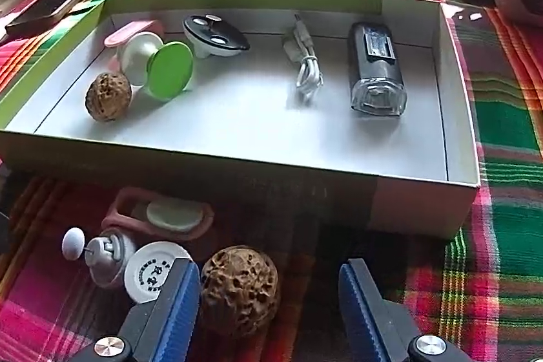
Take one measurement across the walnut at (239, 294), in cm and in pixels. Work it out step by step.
Actual span ≈ 3.1 cm
Endpoints: (237, 338), (243, 245)
Span in the image = √((243 - 237)² + (338 - 245)²) = 93 px
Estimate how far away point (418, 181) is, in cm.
12.8
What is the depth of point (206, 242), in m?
0.14
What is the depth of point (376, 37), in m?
0.21
